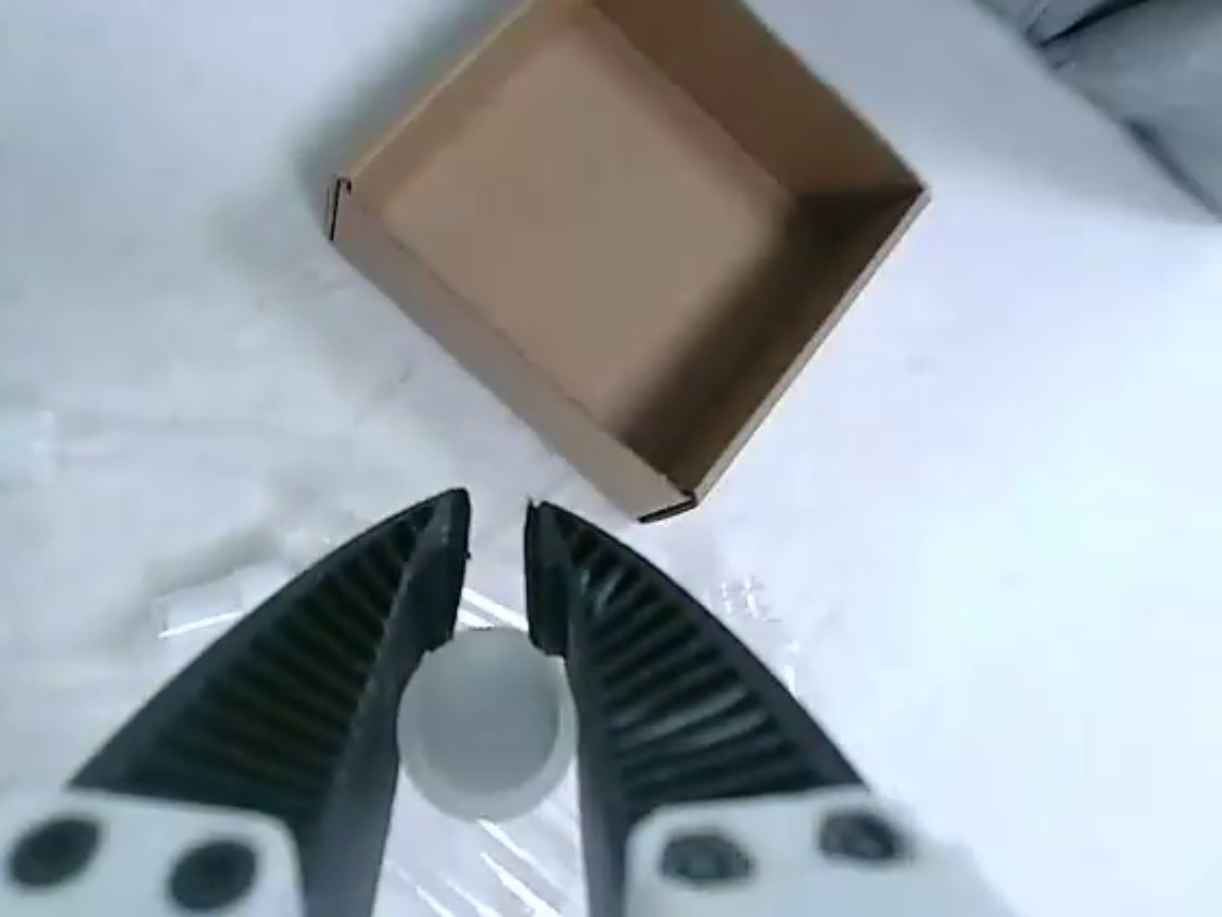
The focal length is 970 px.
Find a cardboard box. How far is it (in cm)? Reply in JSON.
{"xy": [596, 246], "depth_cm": 37.4}
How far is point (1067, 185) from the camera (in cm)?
43.8
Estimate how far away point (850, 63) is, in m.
0.424
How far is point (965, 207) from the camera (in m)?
0.422
